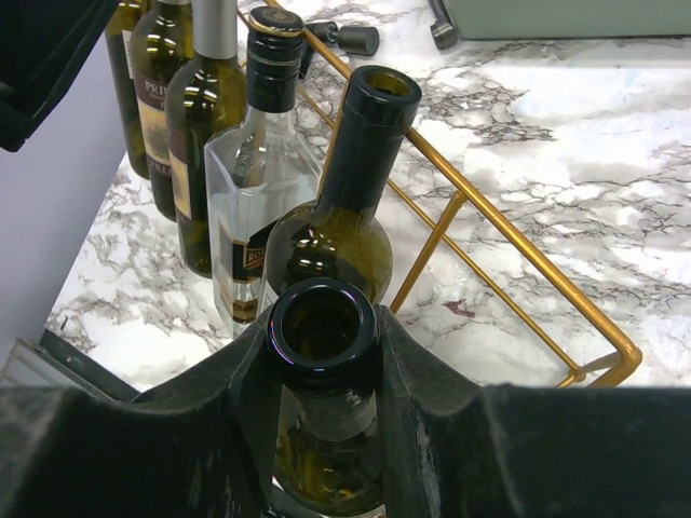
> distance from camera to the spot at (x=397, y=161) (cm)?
It's 42.3 centimetres away.
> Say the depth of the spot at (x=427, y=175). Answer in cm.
The spot at (x=427, y=175) sits about 40.6 centimetres away.
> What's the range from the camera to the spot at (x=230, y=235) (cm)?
28.7 centimetres or so.
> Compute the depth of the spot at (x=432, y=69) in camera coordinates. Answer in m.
About 0.435 metres.
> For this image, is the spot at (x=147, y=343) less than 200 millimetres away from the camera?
No.
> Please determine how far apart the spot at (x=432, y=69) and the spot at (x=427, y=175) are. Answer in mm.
I get 120 millimetres.
